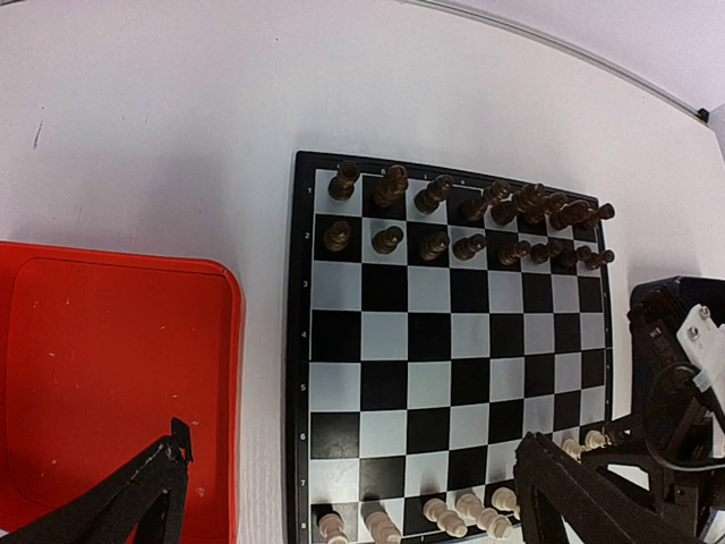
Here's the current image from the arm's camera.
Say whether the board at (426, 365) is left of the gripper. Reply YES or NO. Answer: NO.
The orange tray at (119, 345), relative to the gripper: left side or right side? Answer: Left.
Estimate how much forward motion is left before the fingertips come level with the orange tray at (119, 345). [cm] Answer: 11.6cm.
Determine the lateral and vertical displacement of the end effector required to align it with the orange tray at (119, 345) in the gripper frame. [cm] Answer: Left: 15.5cm, then down: 5.5cm.
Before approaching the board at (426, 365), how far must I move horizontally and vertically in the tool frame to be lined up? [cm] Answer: Right: 5.0cm, then down: 7.9cm.
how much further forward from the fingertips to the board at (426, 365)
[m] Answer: 0.134m.
